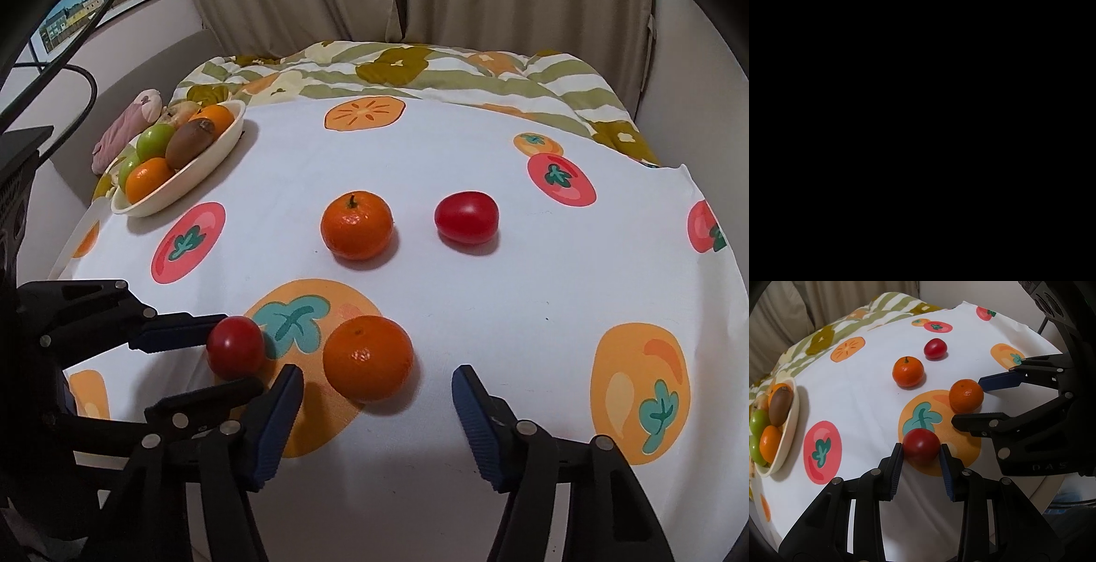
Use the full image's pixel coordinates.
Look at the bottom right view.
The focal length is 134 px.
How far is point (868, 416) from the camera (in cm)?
14.8
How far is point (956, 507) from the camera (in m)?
0.10
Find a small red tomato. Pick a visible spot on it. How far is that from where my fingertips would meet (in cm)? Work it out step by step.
Where the fingertips would meet: at (921, 448), depth ≈ 13.1 cm
Small red tomato: at (921, 446), depth ≈ 10.5 cm
Forward = object depth - fingertip depth = 10.5 - 13.1 = -2.6 cm
Right of the fingertips ≈ 0.0 cm
Down from the fingertips ≈ -0.8 cm
Total distance = √(forward² + right² + down²) = √((-2.6)² + 0.0² + (-0.8)²) = 2.7 cm
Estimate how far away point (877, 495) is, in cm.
6.3
